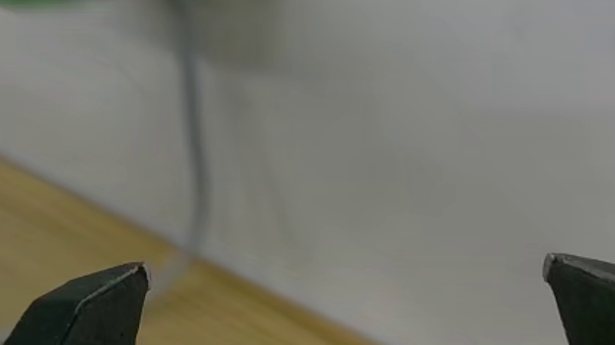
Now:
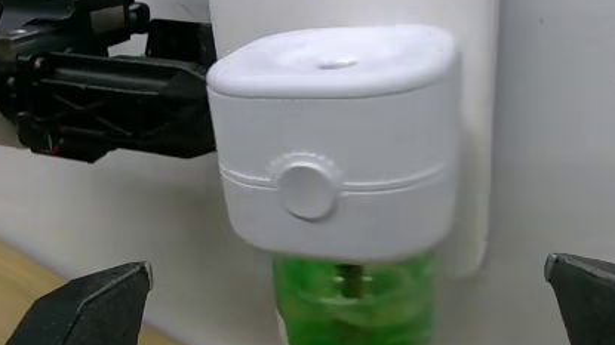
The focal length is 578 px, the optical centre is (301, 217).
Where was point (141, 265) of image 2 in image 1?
on the gripper
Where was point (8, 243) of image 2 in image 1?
out of view
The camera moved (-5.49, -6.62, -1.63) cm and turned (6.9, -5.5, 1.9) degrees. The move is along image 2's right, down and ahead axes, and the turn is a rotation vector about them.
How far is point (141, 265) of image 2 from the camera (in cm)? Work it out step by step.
Match in image 1: it moves with the camera, so can't triangulate
Depth ~ 9.9 cm
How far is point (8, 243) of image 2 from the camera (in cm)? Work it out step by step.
Match in image 1: out of view, so can't triangulate
Depth ~ 51.1 cm
